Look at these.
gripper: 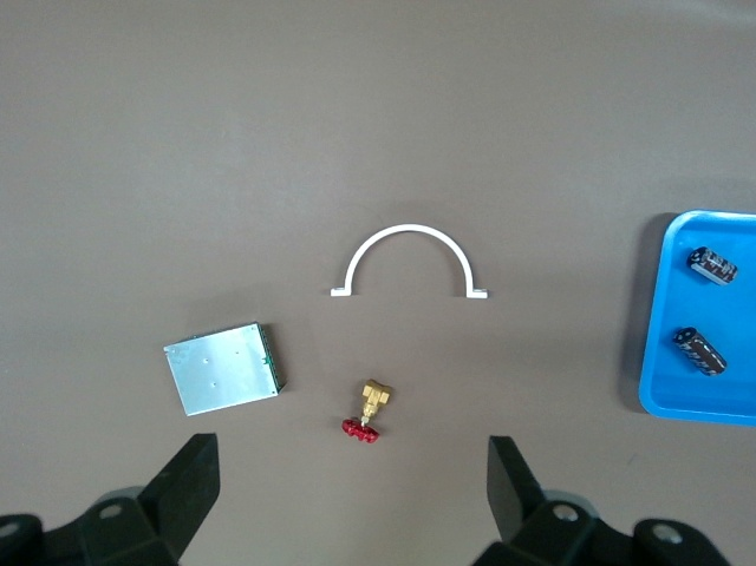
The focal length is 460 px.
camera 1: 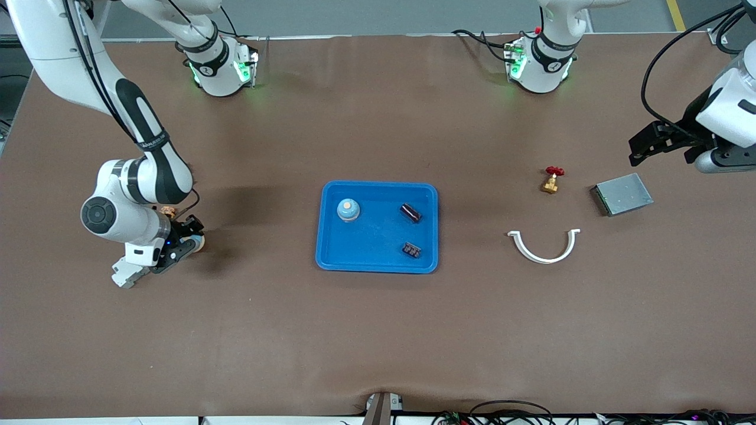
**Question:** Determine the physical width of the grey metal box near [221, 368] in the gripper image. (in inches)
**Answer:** 5.4

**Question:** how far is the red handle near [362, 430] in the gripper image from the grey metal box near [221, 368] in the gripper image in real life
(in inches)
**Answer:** 7.9

